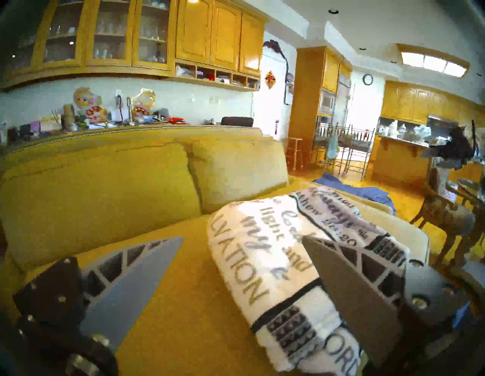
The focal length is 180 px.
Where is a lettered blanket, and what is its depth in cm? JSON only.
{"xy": [268, 272], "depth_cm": 27.8}
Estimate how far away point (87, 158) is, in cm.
48.5
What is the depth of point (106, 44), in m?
1.279
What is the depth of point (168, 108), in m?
2.127
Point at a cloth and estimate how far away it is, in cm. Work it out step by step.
Position in the image: (372, 193)
Endpoints: (323, 175), (393, 205)
Size in the image = sqrt((393 - 323)^2 + (205 - 175)^2) = 76 px
Actual size ≈ 118.5 cm
Distance from the camera = focal length * actual size / size in the image = 180 * 118.5 / 76 = 280.7 cm
